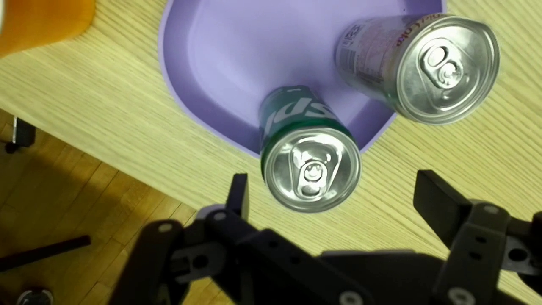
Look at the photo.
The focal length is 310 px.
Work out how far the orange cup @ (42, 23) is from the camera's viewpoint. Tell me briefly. Somewhere near 16.6 centimeters.
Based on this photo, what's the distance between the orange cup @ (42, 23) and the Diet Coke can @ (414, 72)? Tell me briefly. Around 19.5 centimeters, point to point.
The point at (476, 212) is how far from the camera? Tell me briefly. Approximately 11.7 centimeters.
